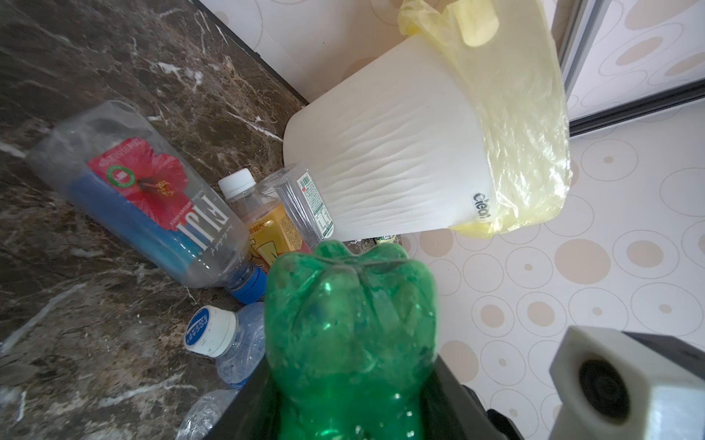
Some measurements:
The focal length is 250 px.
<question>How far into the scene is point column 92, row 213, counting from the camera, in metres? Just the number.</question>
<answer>0.143</answer>
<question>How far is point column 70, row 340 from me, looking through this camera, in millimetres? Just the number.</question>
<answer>145</answer>
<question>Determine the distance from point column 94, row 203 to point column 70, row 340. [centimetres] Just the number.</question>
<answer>7.9</answer>
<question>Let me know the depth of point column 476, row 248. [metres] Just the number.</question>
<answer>0.736</answer>
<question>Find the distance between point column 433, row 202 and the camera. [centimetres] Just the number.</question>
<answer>28.2</answer>
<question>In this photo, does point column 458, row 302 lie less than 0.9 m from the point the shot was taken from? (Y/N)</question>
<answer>Y.</answer>
